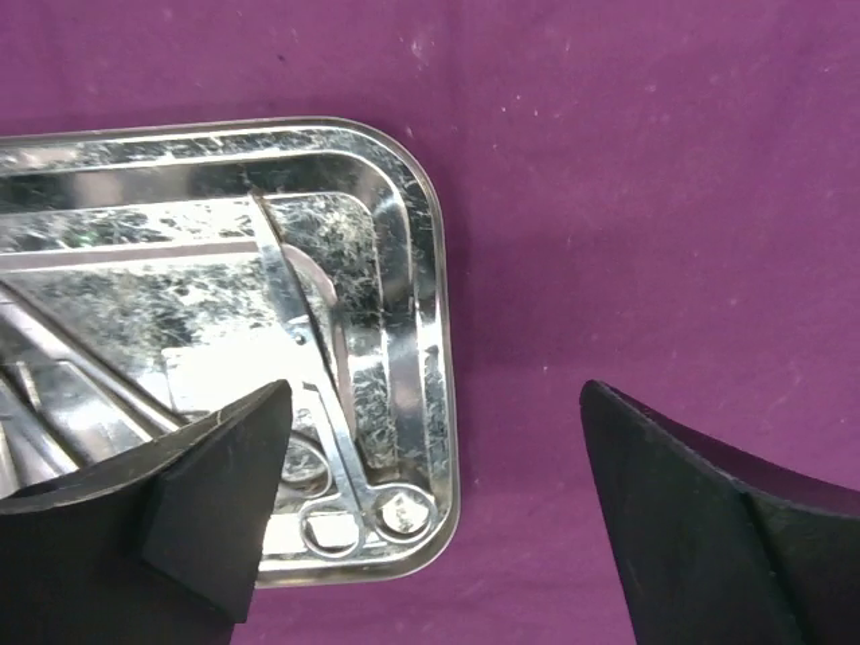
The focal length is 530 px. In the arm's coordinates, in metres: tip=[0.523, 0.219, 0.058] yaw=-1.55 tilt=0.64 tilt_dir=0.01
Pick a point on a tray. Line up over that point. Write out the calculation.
Tray: at (126, 238)
Spot straight below the gripper: (436, 361)
Offset right in the image ≈ -0.098 m
Offset up in the image ≈ 0.042 m
Image right, in the arm's axes = (cos(yaw), sin(yaw)) = (cos(-1.55), sin(-1.55)) = (0.021, -1.000)
Image up, in the arm's axes = (-sin(yaw), cos(yaw)) = (1.000, 0.021)
Move = offset right × image right + offset up × image up = -0.098 × (0.021, -1.000) + 0.042 × (1.000, 0.021) = (0.040, 0.099) m
Target = tip + move = (0.523, 0.219) + (0.040, 0.099) = (0.563, 0.318) m
Distance to move = √(0.040² + 0.099²) = 0.107 m
Already lined up (within 0.02 m)? 0.107 ≥ 0.02, so no
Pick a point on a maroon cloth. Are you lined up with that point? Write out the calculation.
Maroon cloth: at (640, 161)
Spot straight below the gripper: (436, 361)
Offset right in the image ≈ 0.063 m
Offset up in the image ≈ 0.065 m
Image right, in the arm's axes = (cos(yaw), sin(yaw)) = (cos(-1.55), sin(-1.55)) = (0.021, -1.000)
Image up, in the arm's axes = (-sin(yaw), cos(yaw)) = (1.000, 0.021)
Move = offset right × image right + offset up × image up = 0.063 × (0.021, -1.000) + 0.065 × (1.000, 0.021) = (0.066, -0.062) m
Target = tip + move = (0.523, 0.219) + (0.066, -0.062) = (0.589, 0.157) m
Distance to move = √(0.066² + (-0.062)²) = 0.091 m
Lined up (within 0.02 m)? 0.091 ≥ 0.02, so no
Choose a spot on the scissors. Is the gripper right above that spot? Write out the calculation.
Scissors: at (356, 497)
Spot straight below the gripper: (436, 361)
Offset right in the image ≈ -0.030 m
Offset up in the image ≈ -0.054 m
Image right, in the arm's axes = (cos(yaw), sin(yaw)) = (cos(-1.55), sin(-1.55)) = (0.021, -1.000)
Image up, in the arm's axes = (-sin(yaw), cos(yaw)) = (1.000, 0.021)
Move = offset right × image right + offset up × image up = -0.030 × (0.021, -1.000) + (-0.054) × (1.000, 0.021) = (-0.055, 0.029) m
Target = tip + move = (0.523, 0.219) + (-0.055, 0.029) = (0.468, 0.248) m
Distance to move = √((-0.055)² + 0.029²) = 0.062 m
Lined up (within 0.02 m)? 0.062 ≥ 0.02, so no
